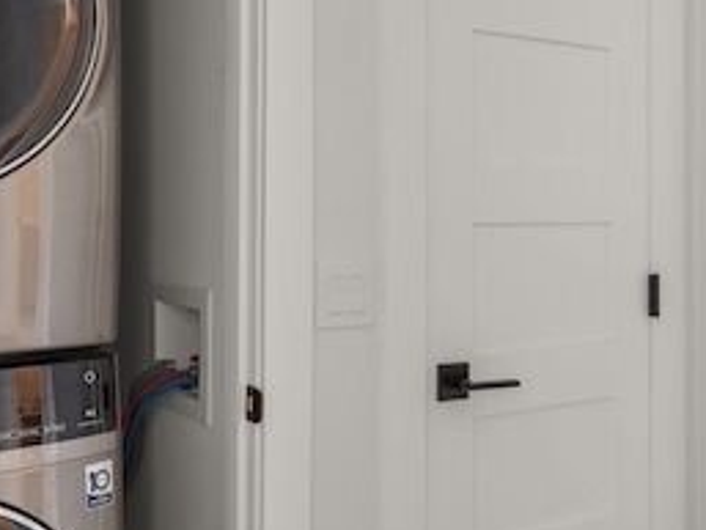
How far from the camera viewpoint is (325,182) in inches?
61.6

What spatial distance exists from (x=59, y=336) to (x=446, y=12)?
0.93 meters

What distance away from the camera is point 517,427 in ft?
6.21

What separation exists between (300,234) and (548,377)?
2.26 feet

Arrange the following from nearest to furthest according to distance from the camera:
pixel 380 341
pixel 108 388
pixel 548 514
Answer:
pixel 108 388
pixel 380 341
pixel 548 514

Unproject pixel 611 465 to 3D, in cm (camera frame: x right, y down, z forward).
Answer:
(55, 43, 205)

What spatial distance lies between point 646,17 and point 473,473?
1.03 metres

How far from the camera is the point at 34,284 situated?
1288 millimetres

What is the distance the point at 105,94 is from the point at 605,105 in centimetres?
111

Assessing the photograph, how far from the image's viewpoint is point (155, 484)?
1825 millimetres

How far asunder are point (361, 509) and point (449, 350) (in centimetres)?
35

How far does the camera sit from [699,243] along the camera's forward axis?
215 centimetres

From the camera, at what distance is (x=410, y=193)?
66.7 inches

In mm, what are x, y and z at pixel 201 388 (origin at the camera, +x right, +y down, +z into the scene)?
(-264, 216, 1623)

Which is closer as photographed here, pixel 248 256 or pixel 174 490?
pixel 248 256

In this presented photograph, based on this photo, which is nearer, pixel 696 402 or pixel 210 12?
pixel 210 12

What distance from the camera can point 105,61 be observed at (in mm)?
1361

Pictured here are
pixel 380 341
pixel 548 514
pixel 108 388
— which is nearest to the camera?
pixel 108 388

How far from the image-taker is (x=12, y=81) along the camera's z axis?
1264 mm

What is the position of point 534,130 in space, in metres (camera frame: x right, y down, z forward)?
(0.35, -0.26, 1.92)

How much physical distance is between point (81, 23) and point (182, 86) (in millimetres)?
394

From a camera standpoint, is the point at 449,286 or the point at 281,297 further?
the point at 449,286

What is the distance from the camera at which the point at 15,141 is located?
127cm
